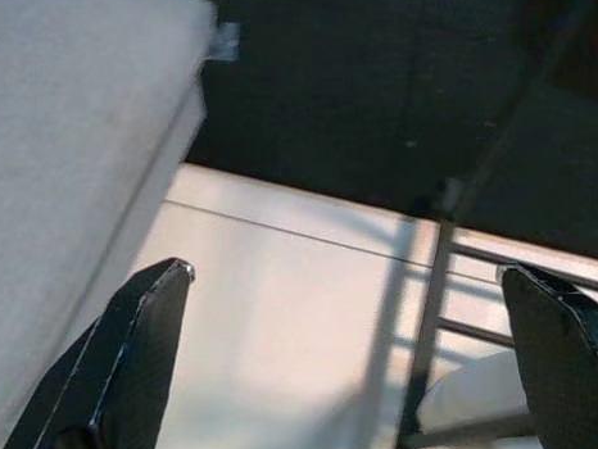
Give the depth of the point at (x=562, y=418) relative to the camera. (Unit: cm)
Seen from the camera, the point at (x=562, y=418) lies at a depth of 8.5 centimetres.

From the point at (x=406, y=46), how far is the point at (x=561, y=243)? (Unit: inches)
The straight-line distance between the point at (x=406, y=46) and the point at (x=561, y=243) is 18.9 inches.

